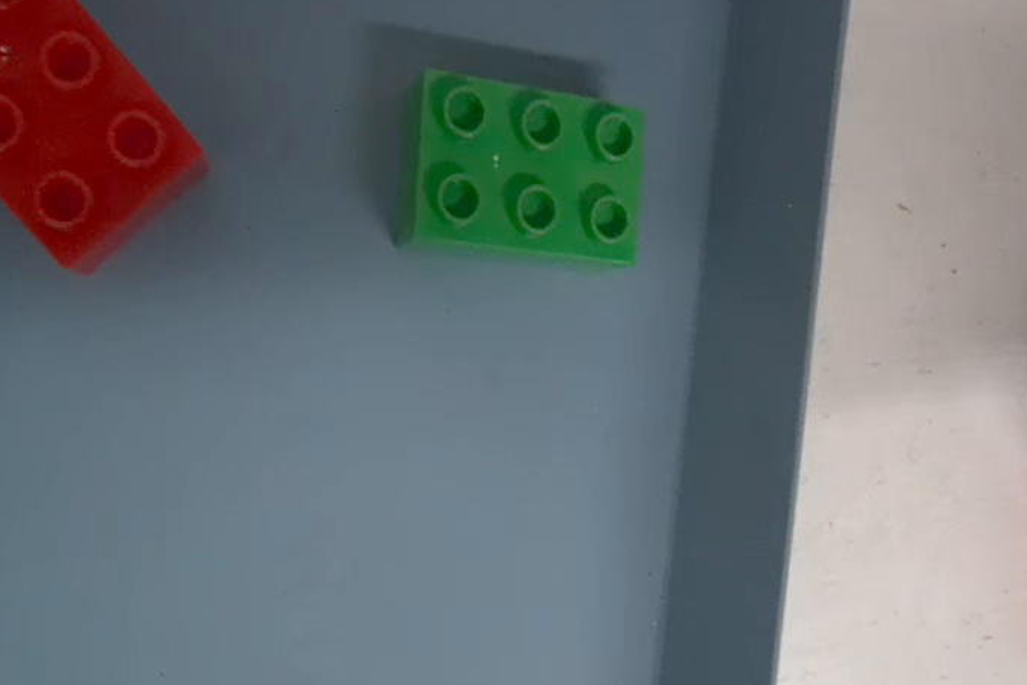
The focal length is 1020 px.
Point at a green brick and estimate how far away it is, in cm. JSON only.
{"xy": [527, 169], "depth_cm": 20.8}
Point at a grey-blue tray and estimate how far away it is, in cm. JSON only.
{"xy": [251, 595], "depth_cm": 21.6}
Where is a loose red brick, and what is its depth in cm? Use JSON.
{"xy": [32, 94], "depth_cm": 17.9}
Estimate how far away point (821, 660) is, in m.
0.263
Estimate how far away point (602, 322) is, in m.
0.238
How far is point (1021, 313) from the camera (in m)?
0.277
